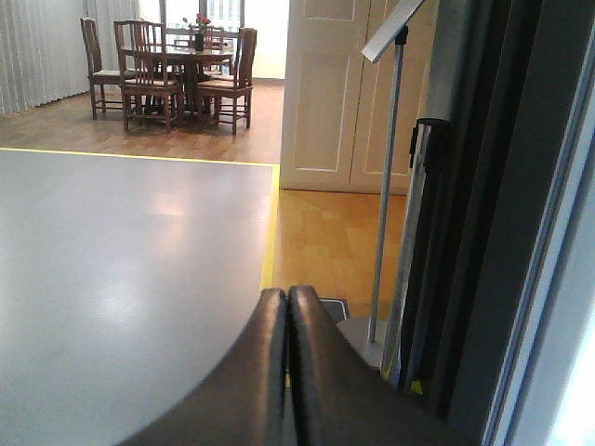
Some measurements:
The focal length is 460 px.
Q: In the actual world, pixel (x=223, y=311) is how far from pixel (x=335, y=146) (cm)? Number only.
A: 156.3
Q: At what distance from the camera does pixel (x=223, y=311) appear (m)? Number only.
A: 1.755
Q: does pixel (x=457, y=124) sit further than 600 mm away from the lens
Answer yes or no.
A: Yes
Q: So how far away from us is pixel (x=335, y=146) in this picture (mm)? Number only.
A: 2988
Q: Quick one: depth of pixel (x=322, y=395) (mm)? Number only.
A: 71
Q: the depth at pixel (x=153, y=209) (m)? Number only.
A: 2.611
